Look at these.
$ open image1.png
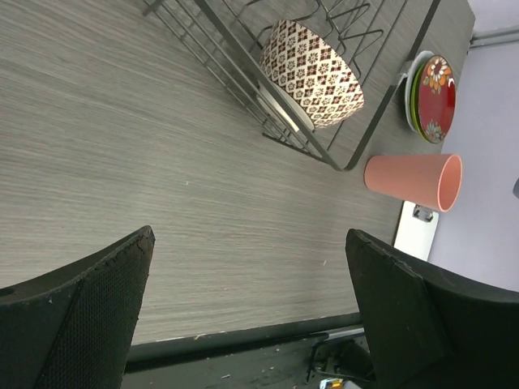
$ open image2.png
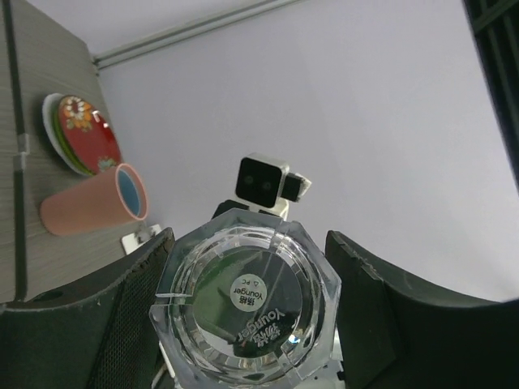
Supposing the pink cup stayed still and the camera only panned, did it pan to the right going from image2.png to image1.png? no
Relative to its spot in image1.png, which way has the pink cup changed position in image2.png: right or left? left
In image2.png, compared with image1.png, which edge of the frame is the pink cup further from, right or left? right
